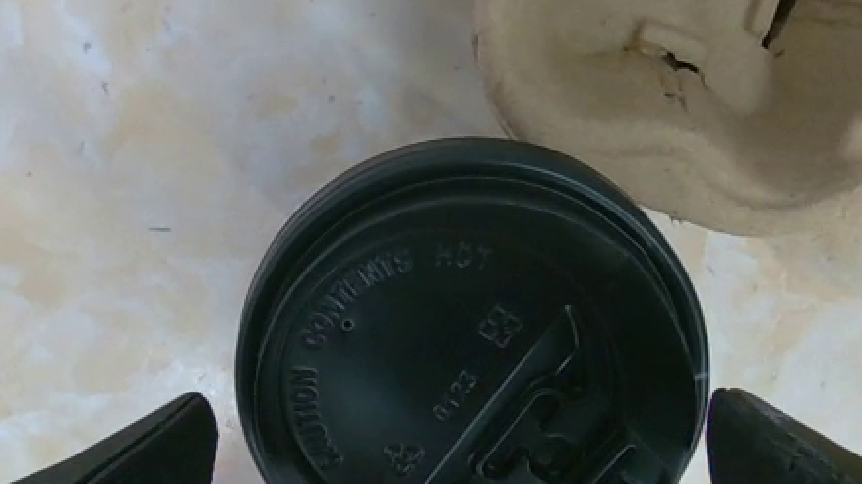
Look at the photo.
How far is the round black lid beyond where the jaws currently end, along the gripper axis?
1.0 centimetres.
Side offset from my fingertips to the round black lid?
Right by 0.2 centimetres.
